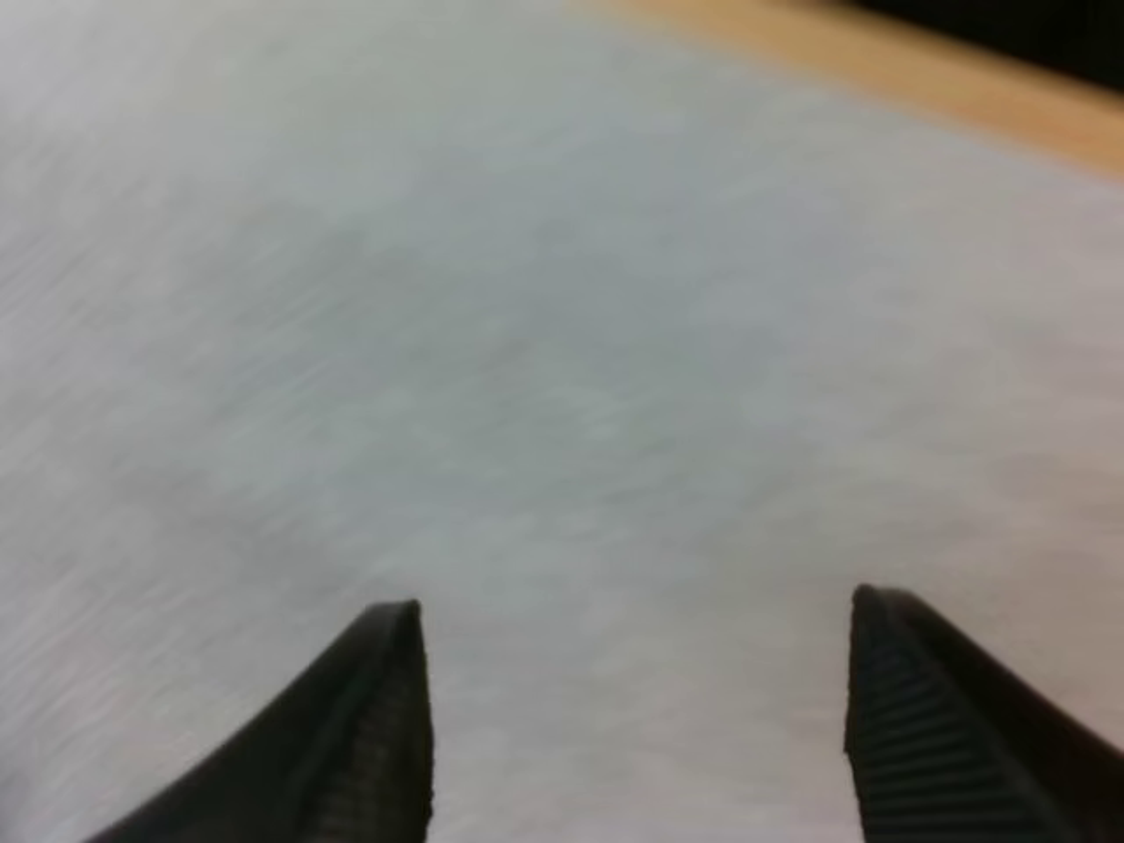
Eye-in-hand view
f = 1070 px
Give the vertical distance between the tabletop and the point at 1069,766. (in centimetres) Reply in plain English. Its height is 27.1 cm.
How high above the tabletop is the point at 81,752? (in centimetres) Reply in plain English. Its height is 0.0 cm.
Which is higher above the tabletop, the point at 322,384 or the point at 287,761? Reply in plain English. The point at 287,761 is higher.
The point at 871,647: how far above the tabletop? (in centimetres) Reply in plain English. Its height is 24.2 cm.
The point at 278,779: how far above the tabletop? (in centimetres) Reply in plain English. It's 27.8 cm up.
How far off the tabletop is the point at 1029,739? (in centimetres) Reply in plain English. Its height is 26.8 cm.
